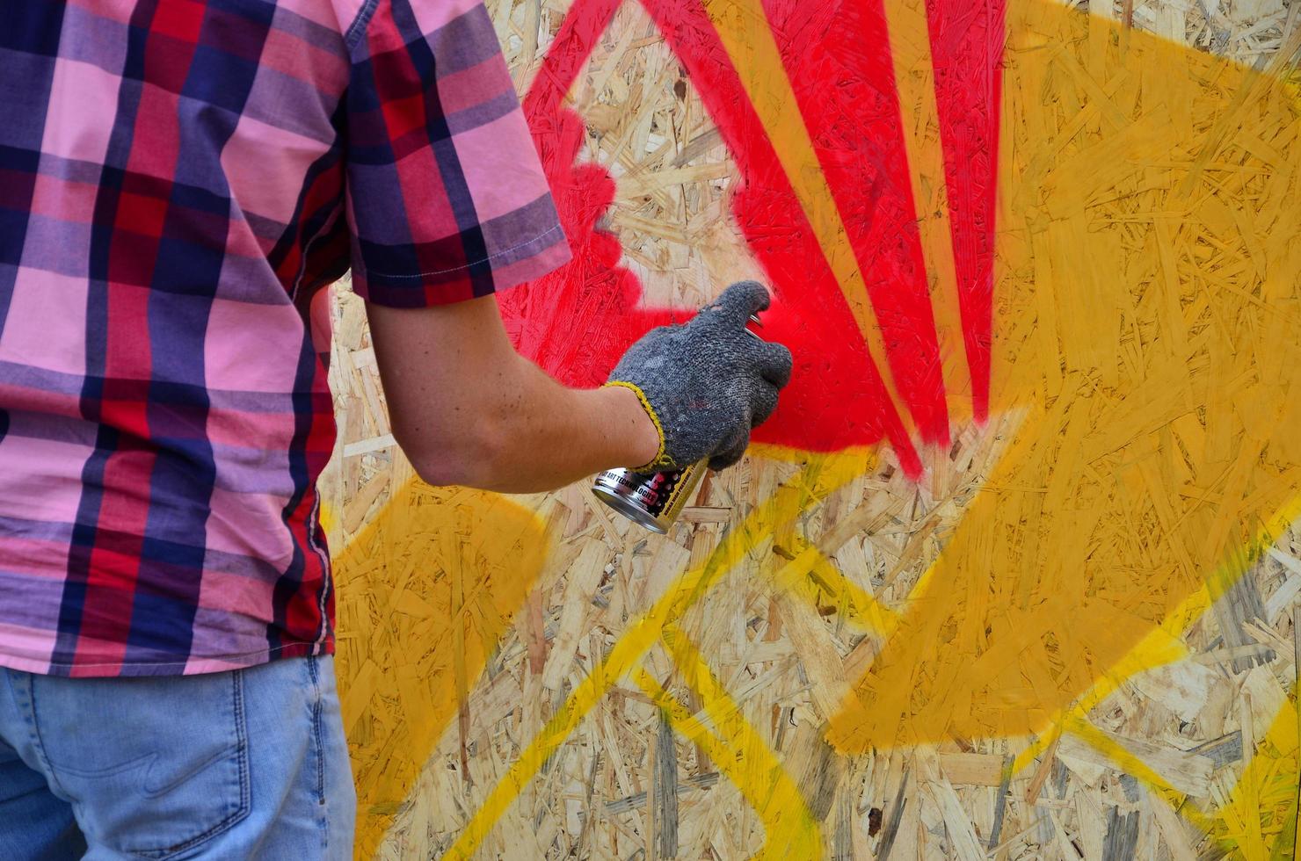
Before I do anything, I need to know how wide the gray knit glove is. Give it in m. 0.12
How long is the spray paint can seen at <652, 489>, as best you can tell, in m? 0.19
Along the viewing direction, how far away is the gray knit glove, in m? 1.23
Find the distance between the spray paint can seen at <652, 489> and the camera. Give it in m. 1.29
